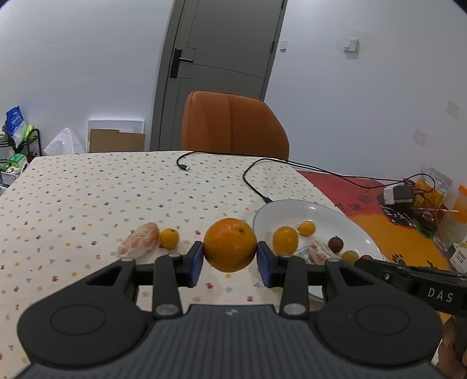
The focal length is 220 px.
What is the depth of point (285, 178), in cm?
52.9
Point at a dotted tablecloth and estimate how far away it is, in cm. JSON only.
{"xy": [73, 204], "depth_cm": 27.3}
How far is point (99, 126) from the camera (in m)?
1.36
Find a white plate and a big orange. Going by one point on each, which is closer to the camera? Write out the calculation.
White plate: pixel (309, 208), depth ≈ 34.9 cm
Big orange: pixel (230, 244), depth ≈ 13.9 cm
Depths: 13.9 < 34.9
Answer: big orange
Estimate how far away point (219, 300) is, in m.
0.21
